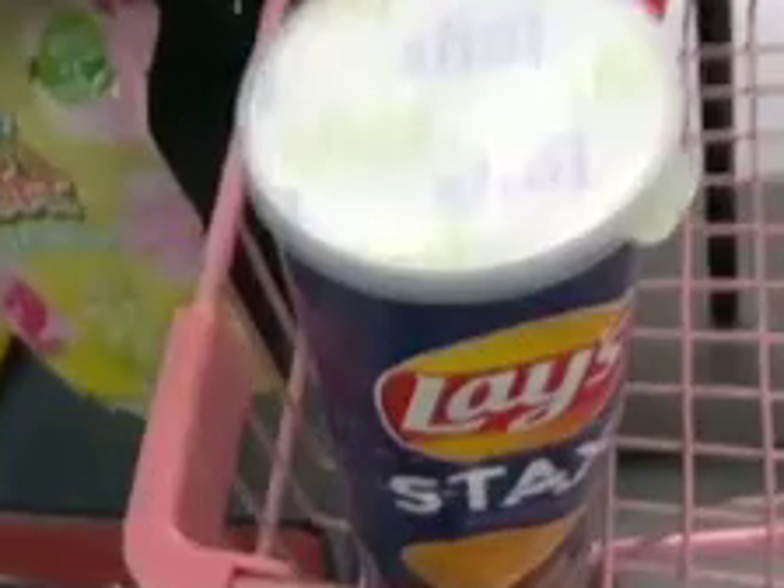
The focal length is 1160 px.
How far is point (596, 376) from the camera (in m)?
0.213
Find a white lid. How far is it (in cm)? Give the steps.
Position in the image: (463, 92)
Edges: (248, 157), (679, 85)
Span in the image = sqrt((679 - 248)**2 + (157 - 85)**2) = 437 px
Real span ~ 6.8 cm
Depth = focal length * real span / span in the image = 1160 * 6.8 / 437 = 18.1 cm
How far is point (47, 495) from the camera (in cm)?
56.0
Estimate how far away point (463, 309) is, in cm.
17.9
